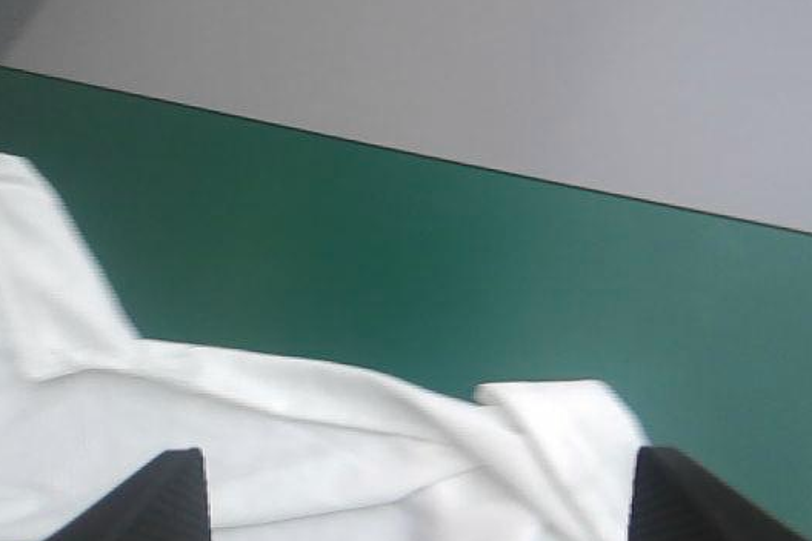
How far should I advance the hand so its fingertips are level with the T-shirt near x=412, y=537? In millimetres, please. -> 217 mm
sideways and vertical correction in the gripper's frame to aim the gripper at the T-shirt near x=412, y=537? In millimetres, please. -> 1 mm to the right and 176 mm down
